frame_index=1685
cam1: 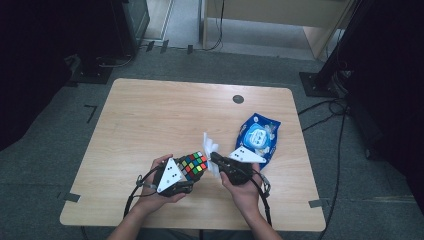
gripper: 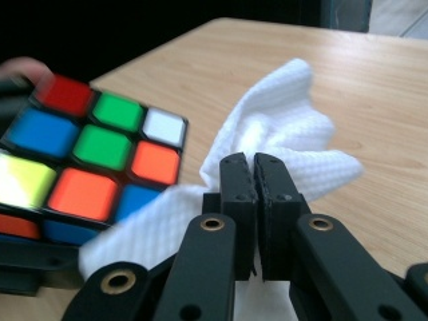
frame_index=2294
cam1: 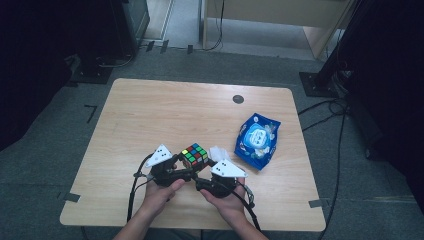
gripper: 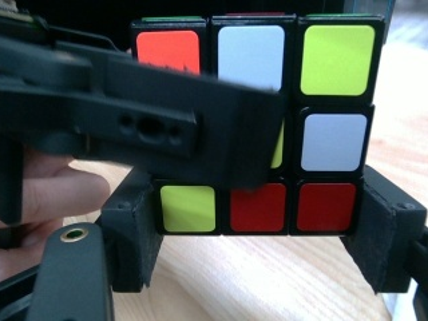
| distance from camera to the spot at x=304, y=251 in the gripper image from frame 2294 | 18.9 centimetres |
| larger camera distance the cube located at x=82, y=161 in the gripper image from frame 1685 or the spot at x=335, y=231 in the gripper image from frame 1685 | the cube located at x=82, y=161 in the gripper image from frame 1685 |
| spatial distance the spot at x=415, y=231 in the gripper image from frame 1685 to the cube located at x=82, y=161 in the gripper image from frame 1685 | 20.7 centimetres |
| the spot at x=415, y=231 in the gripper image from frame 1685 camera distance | 19.0 centimetres |
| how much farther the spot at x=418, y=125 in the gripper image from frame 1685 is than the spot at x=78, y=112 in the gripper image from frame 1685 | 15.5 centimetres |
